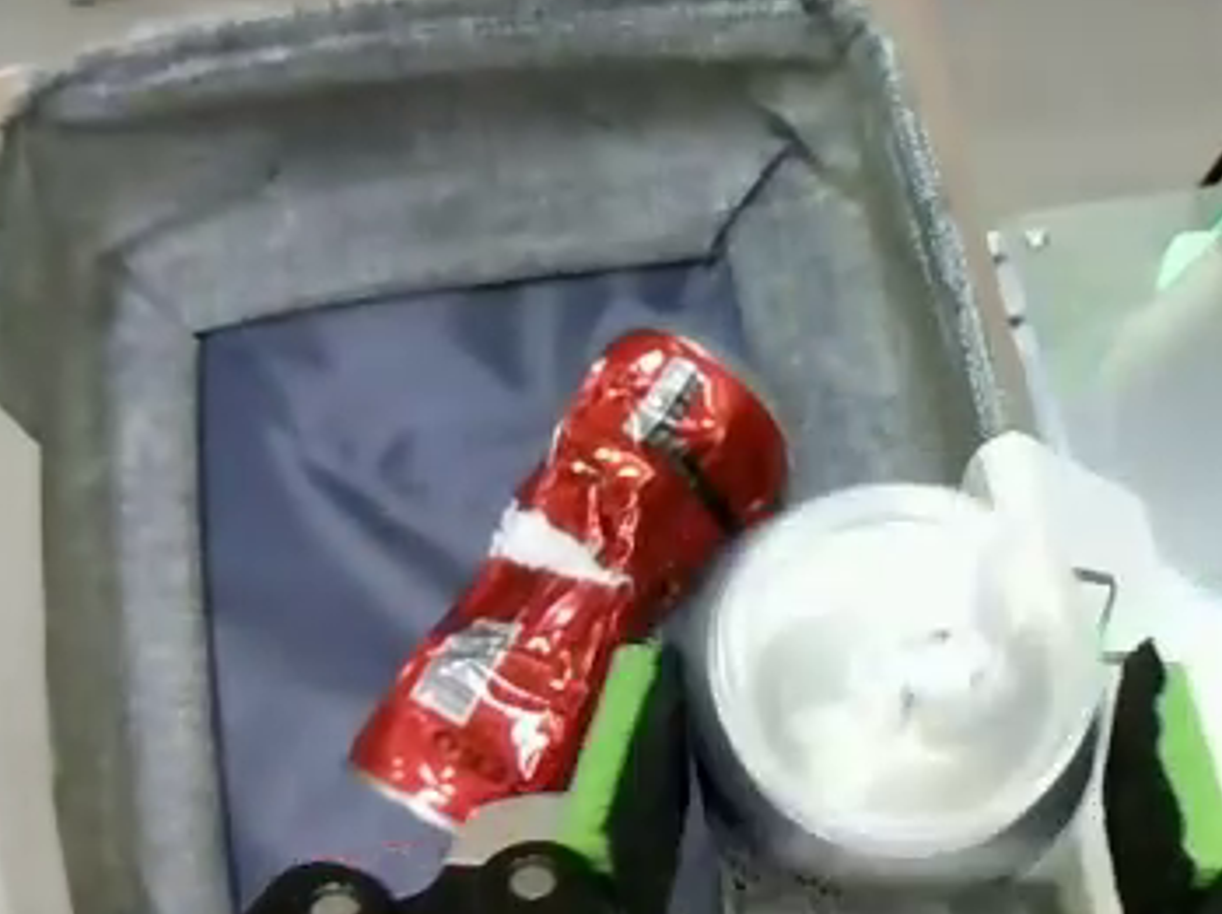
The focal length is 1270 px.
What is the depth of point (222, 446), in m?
0.329
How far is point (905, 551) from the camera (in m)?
0.161
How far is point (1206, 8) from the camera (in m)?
1.577
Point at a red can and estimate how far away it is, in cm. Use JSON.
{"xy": [667, 460], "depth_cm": 30.0}
